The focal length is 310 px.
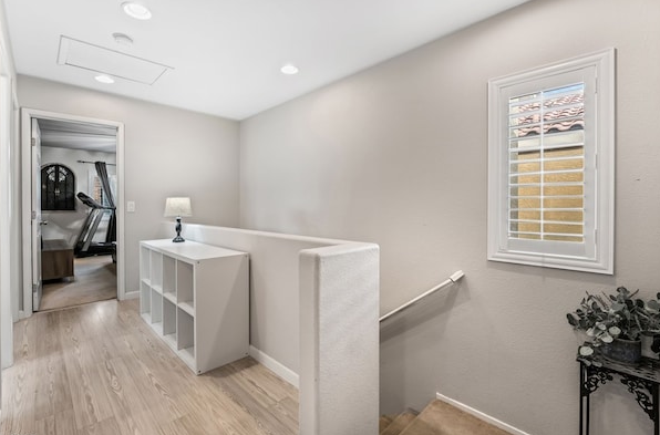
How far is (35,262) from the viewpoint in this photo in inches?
128

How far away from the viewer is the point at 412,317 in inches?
92.1

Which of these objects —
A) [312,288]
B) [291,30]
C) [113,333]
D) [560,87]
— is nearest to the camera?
[312,288]

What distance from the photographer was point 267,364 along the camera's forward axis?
2335 mm

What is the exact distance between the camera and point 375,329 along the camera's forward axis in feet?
5.65

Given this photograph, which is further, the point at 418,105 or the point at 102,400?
the point at 418,105

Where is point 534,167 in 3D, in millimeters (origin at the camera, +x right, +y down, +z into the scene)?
(1200, -292, 1824)

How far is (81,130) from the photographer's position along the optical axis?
16.0ft

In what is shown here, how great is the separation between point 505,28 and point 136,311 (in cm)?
420

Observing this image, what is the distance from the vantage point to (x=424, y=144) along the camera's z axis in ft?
7.66

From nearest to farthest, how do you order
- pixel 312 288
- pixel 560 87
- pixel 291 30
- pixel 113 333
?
pixel 312 288 < pixel 560 87 < pixel 291 30 < pixel 113 333

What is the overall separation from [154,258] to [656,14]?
12.7 feet

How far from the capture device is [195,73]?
3.06 meters

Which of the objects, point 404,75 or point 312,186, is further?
point 312,186

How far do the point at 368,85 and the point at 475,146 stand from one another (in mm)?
1212

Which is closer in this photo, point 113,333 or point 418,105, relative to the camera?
point 418,105

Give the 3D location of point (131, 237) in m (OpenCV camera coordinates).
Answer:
(-2.44, 0.25, 3.78)

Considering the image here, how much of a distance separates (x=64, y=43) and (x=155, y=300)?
2.32m

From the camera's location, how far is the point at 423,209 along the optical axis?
92.0 inches

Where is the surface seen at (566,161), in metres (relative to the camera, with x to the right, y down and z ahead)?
(1.31, -0.31, 1.72)

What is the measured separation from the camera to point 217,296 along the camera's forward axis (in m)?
2.32

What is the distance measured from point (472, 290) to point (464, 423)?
83 cm

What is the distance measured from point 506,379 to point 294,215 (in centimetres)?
258
